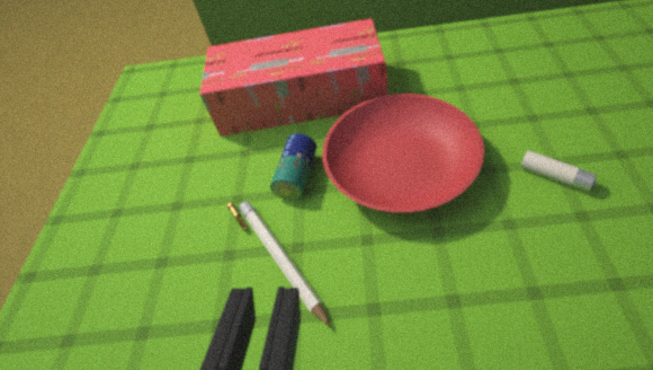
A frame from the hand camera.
camera range to the bowl at (403, 152) ... 35.2cm
line length the bolt at (236, 216) to the box at (293, 77) ... 12.4cm
point (606, 196) camera depth ... 30.0cm
Euclidean point (606, 196)–the battery at (294, 167) ... 23.2cm
